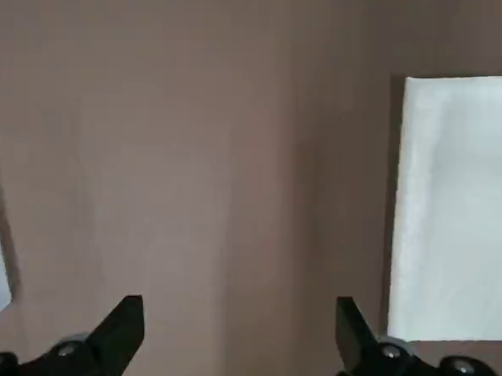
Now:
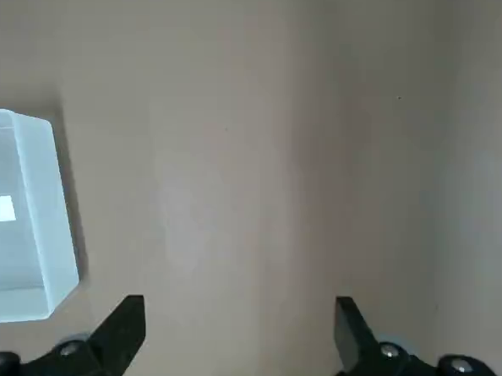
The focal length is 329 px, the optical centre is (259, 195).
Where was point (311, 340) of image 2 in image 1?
[257, 357]
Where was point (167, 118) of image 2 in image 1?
[101, 129]
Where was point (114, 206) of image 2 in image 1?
[48, 221]
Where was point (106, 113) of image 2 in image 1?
[36, 123]
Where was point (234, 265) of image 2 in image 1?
[175, 282]
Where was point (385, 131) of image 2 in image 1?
[330, 144]
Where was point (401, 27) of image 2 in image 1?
[345, 37]
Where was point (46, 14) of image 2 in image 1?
out of view
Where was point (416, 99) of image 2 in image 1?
[360, 111]
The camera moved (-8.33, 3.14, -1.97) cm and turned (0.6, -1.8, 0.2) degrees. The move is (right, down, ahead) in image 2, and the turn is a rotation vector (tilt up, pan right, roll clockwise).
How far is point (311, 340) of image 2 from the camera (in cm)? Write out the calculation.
In image 1: (257, 357)
Lens distortion: small
Without the rotation = (257, 357) rotated by (-0.6, 1.8, -0.2) degrees = (268, 361)
Disparity in x = 268 − 311 = -43 px
Pixels from centre = 268 − 259 = 9 px
Depth = (focal length × move right − pixels from centre × move ahead) / disparity = (329 × (-8.33) − 9 × (-1.97)) / (-43) = (-2740.57 − (-17.73)) / (-43) = -2722.84 / (-43) = 63.3 cm
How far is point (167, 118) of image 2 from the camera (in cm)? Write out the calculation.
In image 1: (101, 129)
Lens distortion: small
Without the rotation = (101, 129) rotated by (-0.6, 1.8, -0.2) degrees = (114, 134)
Disparity in x = 114 − 167 = -53 px
Pixels from centre = 114 − 259 = -145 px
Depth = (focal length × move right − pixels from centre × move ahead) / disparity = (329 × (-8.33) − (-145) × (-1.97)) / (-53) = (-2740.57 − 285.65) / (-53) = -3026.22 / (-53) = 57.1 cm
